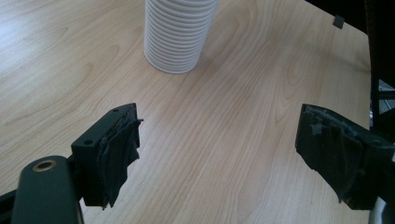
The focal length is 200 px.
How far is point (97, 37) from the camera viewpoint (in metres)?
0.26

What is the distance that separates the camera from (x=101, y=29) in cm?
26.4

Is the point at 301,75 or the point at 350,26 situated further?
the point at 350,26

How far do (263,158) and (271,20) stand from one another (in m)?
0.27

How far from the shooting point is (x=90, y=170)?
0.06m

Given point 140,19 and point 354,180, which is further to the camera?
point 140,19

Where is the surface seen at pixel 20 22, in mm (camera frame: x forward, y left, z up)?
(240, 212, 107)

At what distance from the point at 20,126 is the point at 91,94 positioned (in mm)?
66

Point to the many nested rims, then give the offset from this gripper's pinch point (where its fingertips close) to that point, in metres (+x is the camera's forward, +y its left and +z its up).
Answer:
[176, 37], offset (0.097, 0.031, 0.078)

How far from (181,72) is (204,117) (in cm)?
6.6

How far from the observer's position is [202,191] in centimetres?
19.0

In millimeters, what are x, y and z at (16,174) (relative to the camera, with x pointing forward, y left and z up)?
(163, 147, -50)

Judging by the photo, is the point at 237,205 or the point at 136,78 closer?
the point at 237,205

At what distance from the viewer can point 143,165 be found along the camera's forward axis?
0.19 m

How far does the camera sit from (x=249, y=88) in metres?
0.27

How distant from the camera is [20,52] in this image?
0.22 m

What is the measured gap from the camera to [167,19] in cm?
19.3

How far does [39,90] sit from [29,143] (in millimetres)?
58
